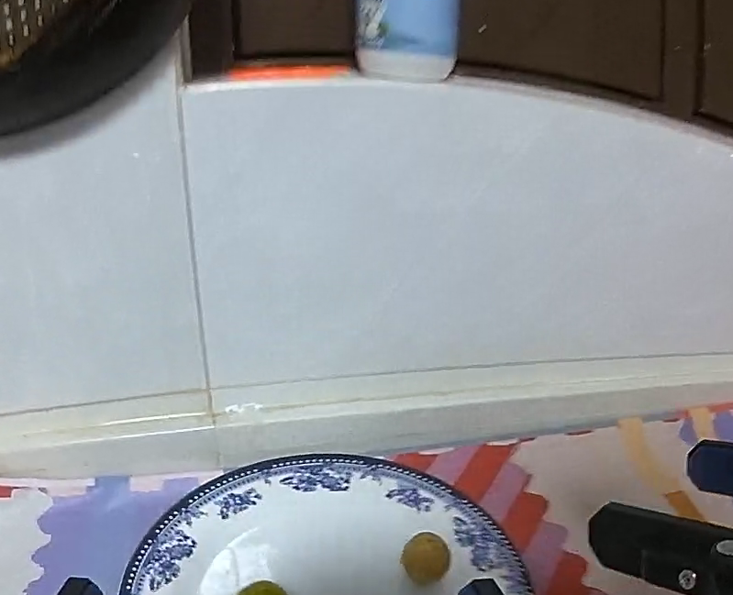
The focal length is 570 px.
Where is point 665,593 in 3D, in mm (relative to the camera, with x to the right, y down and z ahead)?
(191, 163, 274)

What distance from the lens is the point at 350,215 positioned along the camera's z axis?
1.057 feet

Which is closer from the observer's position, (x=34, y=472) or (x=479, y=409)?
(x=34, y=472)

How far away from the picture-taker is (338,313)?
34.4cm

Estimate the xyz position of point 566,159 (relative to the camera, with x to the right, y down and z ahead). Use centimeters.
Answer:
(12.8, -9.3, 34.1)

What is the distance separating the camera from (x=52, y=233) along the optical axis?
0.911 ft

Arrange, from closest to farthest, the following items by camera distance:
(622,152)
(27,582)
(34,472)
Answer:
(27,582) → (34,472) → (622,152)

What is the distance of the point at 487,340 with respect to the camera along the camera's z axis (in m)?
0.38

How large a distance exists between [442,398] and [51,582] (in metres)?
0.28

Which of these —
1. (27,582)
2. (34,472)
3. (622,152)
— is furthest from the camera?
(622,152)

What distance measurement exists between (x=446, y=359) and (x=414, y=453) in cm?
6.7

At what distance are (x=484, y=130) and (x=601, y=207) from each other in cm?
10.3

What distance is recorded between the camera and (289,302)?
13.13 inches

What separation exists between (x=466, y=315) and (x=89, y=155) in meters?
0.25

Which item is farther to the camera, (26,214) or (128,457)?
(128,457)

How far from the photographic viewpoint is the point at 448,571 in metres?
0.28

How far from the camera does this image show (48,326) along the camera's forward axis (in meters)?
0.30

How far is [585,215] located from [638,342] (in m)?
0.12

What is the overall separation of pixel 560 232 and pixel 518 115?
8.3 centimetres

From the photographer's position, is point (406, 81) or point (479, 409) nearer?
point (406, 81)

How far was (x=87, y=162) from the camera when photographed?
0.886ft

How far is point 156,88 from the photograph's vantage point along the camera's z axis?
0.874ft

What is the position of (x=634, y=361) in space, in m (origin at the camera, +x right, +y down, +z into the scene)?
(0.219, 0.040, 0.423)
